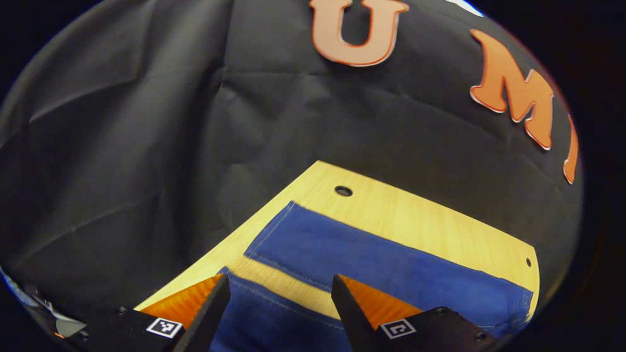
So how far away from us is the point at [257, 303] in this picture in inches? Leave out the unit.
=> 9
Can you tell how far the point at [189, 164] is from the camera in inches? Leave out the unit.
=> 24
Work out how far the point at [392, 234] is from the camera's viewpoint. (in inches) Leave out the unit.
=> 18
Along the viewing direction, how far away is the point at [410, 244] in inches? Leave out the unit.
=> 17
